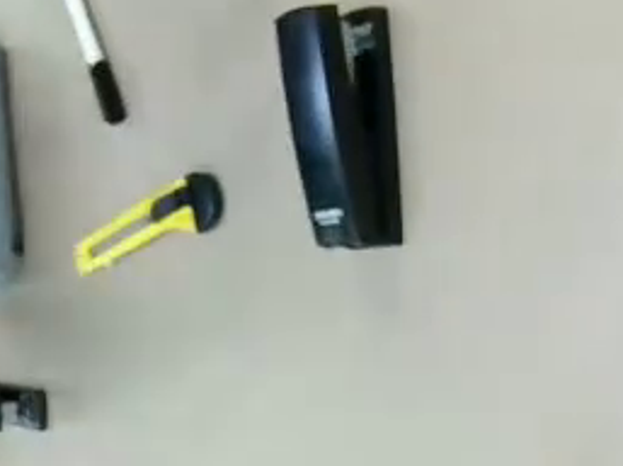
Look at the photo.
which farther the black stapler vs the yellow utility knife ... The yellow utility knife
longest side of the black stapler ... 11.3 centimetres
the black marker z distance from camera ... 58.7 centimetres
